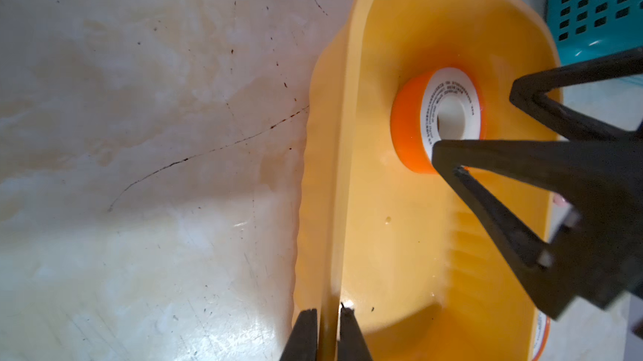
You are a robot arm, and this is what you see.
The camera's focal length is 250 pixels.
Robot, how far up or down in your own frame do you need to shift to line up with the spool at [437, 104]? Tell me briefly.
Approximately 5.9cm up.
State whether the spool at [437, 104] appears left or right of the gripper. Tell me briefly.
Right, as far as I can tell.
Given the gripper's current pointing direction, how far ahead of the fingertips is the spool at [437, 104]? Tell me briefly.
10.7cm in the pointing direction.
